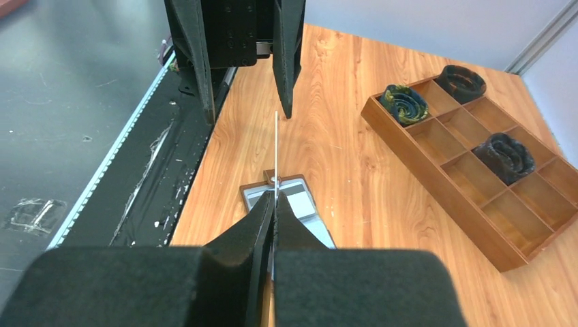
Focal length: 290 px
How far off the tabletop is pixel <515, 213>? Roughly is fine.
3 centimetres.
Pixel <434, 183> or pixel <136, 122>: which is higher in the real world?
Pixel <434, 183>.
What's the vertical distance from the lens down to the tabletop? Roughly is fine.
38 centimetres.
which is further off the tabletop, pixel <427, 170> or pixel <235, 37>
Pixel <235, 37>.
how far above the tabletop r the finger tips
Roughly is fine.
25 centimetres.
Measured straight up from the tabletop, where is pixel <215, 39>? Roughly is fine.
25 centimetres.
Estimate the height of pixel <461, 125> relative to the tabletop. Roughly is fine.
2 centimetres.
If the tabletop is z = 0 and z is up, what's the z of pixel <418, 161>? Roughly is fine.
3 centimetres.
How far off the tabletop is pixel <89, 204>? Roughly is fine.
0 centimetres.
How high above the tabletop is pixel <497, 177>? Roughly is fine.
5 centimetres.
